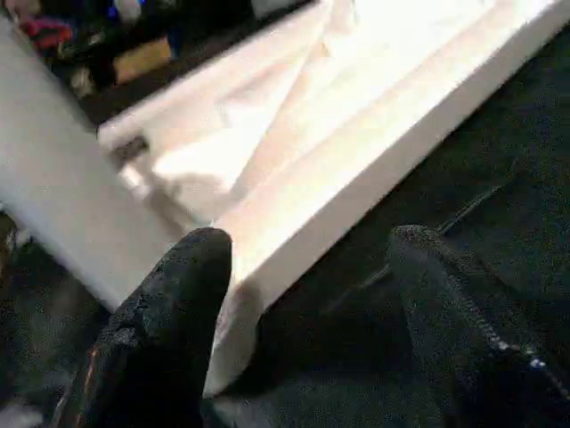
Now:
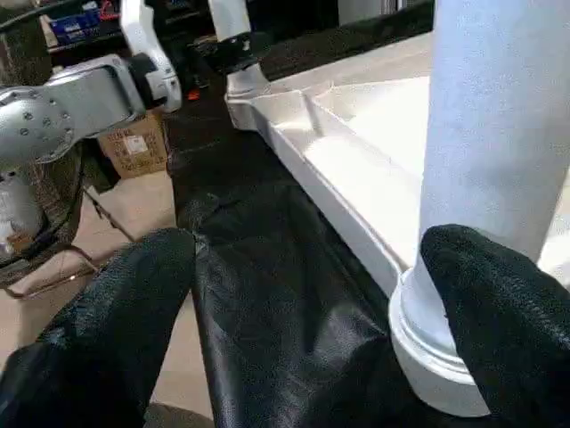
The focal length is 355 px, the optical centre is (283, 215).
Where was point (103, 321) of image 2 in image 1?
on the gripper
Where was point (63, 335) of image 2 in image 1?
on the gripper
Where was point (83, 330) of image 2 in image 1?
on the gripper
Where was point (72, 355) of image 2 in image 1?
on the gripper
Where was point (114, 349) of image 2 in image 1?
on the gripper
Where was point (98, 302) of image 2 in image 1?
on the gripper
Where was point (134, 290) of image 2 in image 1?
on the gripper
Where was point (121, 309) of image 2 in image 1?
on the gripper
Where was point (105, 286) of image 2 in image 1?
on the gripper
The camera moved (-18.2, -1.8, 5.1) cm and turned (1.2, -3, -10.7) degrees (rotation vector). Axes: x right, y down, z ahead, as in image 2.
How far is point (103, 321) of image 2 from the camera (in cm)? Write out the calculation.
Match in image 1: it moves with the camera, so can't triangulate
Depth ≈ 6.3 cm
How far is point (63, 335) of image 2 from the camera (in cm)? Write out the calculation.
Match in image 1: it moves with the camera, so can't triangulate
Depth ≈ 5.9 cm
